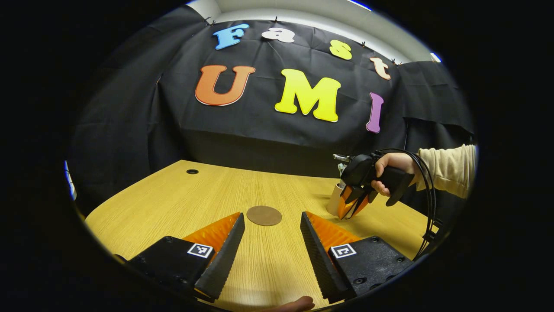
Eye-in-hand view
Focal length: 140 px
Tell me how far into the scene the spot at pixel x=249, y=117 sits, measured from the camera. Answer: Approximately 58.5 centimeters.
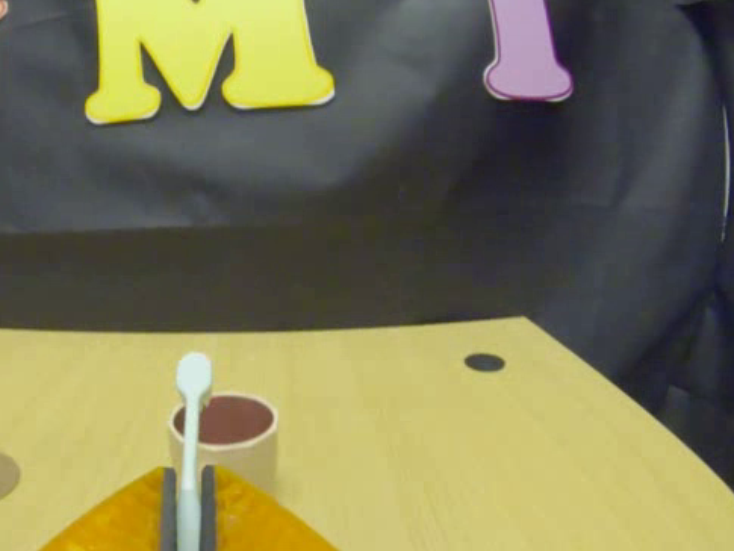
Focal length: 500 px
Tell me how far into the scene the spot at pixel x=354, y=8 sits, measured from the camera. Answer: Approximately 57.2 centimeters.
